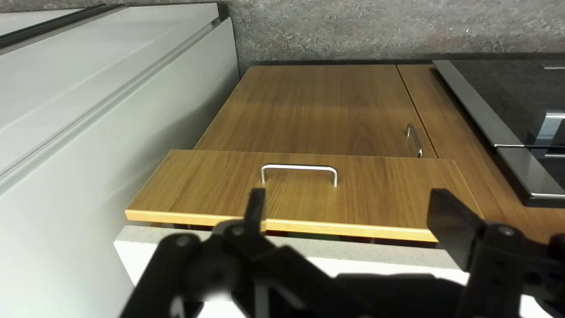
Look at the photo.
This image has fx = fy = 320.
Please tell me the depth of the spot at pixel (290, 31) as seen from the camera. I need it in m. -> 1.069 m.
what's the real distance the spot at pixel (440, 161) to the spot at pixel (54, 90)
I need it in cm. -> 54.4 cm.
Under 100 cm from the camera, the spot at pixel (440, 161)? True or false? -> True.
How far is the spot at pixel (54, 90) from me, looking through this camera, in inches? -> 16.9 in.
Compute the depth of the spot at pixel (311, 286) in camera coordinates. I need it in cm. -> 8.3 cm.
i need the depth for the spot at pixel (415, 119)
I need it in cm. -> 68.8 cm.
